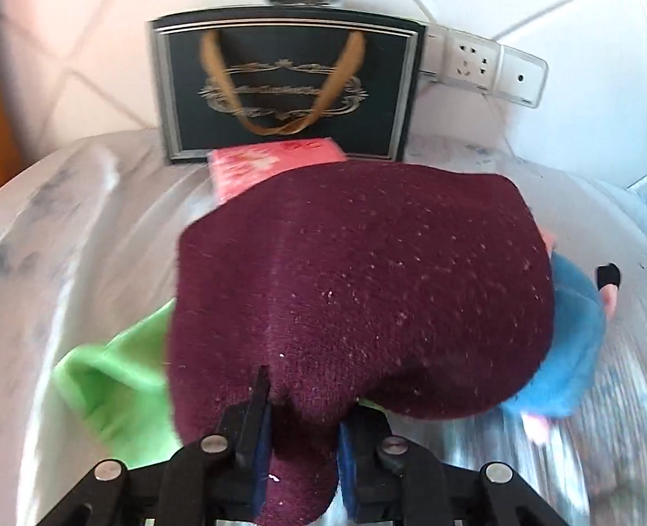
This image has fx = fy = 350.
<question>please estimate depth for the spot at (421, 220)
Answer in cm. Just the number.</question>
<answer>10.7</answer>
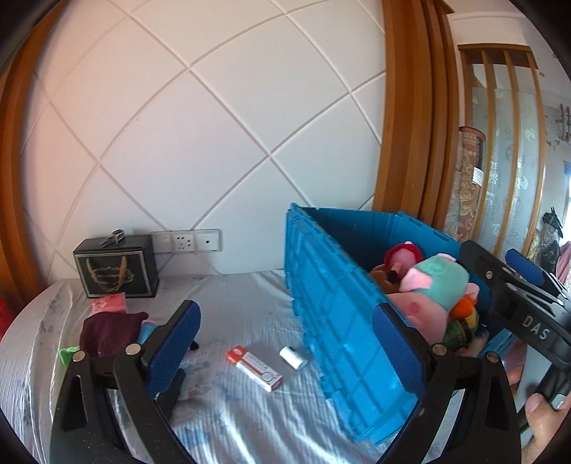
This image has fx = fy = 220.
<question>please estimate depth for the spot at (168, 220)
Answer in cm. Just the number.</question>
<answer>63.3</answer>
